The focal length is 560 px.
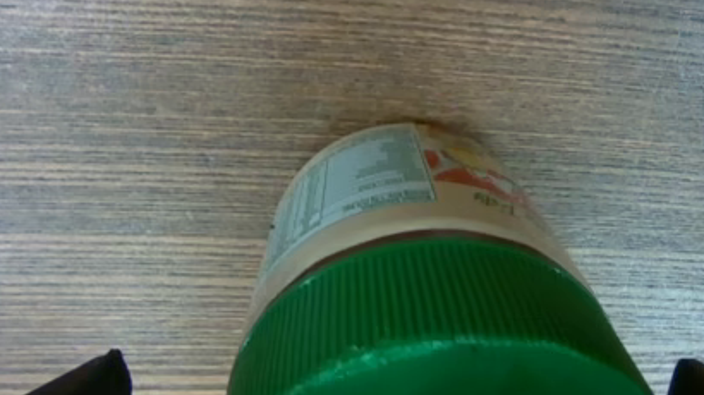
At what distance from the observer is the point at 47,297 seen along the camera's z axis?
16.1cm

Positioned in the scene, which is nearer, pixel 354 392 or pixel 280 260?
pixel 354 392

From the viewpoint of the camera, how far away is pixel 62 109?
0.453 ft

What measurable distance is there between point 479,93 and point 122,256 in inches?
4.09

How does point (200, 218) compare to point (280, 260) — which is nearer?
point (280, 260)

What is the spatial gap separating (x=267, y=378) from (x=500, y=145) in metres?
0.09

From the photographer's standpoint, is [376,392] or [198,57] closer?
[376,392]

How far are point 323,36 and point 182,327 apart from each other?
0.303 feet

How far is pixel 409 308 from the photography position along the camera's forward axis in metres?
0.07

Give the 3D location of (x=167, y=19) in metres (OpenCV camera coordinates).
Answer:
(-0.042, -0.041, 0.129)

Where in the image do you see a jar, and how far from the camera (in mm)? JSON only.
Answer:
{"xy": [430, 285], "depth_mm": 74}

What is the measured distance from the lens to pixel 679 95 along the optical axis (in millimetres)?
135

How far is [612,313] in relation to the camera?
16.3 cm

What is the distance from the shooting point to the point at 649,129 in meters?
0.14

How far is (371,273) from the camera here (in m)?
0.08

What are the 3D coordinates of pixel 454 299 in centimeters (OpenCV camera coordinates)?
(1.3, 1.3, 7.1)

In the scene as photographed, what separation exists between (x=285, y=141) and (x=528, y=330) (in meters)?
0.09

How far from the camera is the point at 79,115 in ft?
0.46
